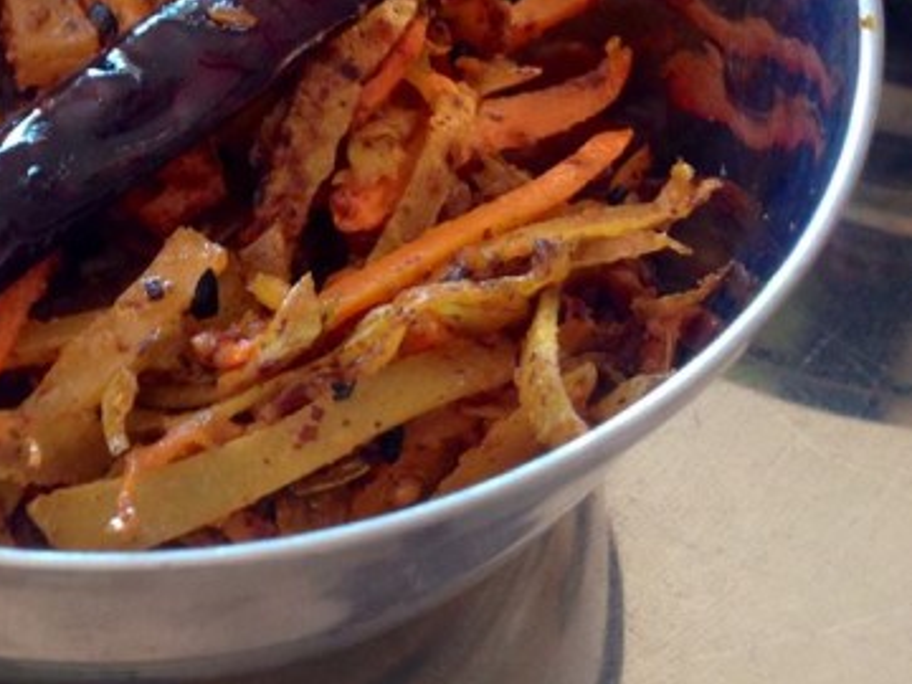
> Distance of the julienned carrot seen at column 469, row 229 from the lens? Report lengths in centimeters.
about 18.6 centimeters
